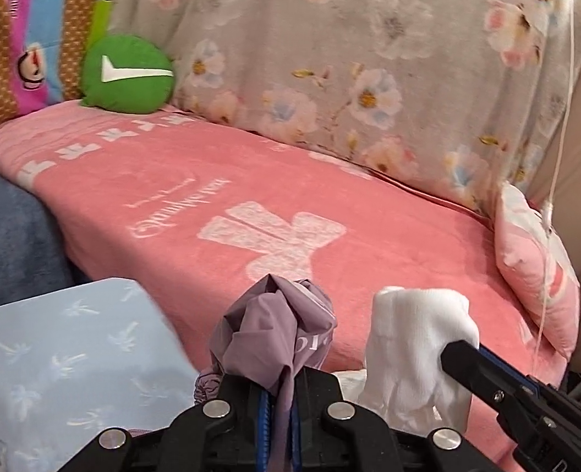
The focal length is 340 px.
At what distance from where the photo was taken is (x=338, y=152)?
1.048 m

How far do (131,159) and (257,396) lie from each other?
791mm

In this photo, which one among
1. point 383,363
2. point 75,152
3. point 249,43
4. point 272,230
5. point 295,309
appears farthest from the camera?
point 249,43

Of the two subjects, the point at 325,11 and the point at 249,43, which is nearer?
the point at 325,11

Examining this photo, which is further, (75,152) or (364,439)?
(75,152)

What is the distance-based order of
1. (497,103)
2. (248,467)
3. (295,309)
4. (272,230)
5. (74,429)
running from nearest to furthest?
(248,467)
(295,309)
(74,429)
(272,230)
(497,103)

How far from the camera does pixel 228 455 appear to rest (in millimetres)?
65

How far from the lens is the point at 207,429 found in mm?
67

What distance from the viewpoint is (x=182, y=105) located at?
3.770 feet

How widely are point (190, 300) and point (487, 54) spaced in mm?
946

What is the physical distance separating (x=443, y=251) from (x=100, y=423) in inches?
29.35

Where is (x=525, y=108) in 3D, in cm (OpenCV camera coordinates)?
(64.8, -36.3, 72.1)

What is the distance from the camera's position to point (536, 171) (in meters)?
0.784

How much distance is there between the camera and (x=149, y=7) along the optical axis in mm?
930

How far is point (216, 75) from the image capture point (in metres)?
1.031

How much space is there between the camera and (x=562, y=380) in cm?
69.3

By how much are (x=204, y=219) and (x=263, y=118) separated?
1.941ft

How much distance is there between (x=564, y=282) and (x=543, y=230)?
136 millimetres

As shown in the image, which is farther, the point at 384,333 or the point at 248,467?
the point at 384,333

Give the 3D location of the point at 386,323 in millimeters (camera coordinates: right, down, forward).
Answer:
(50, 45, 167)

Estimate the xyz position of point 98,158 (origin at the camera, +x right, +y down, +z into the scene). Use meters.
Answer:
(-0.457, -0.194, 0.705)

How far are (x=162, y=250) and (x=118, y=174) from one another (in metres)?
0.282

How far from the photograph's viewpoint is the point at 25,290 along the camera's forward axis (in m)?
0.595
